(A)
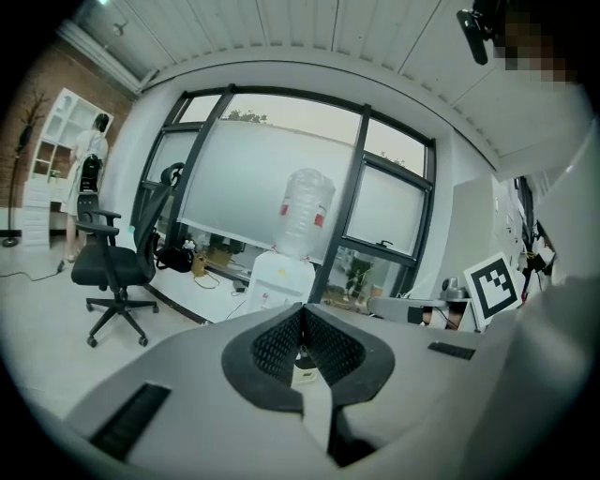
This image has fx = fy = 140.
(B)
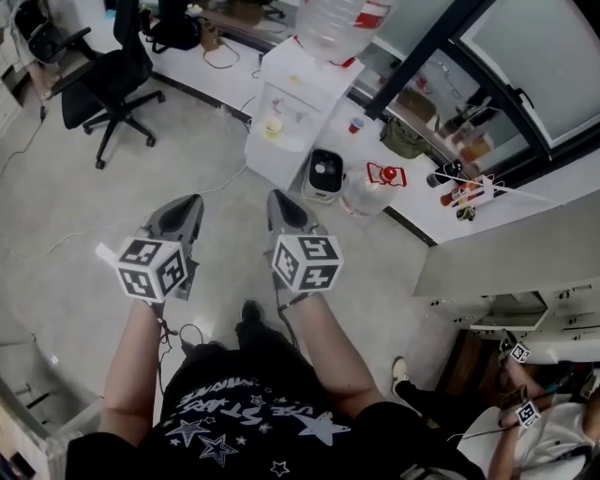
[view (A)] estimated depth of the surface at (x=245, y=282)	1.26 m
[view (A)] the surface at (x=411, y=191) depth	1.24 m
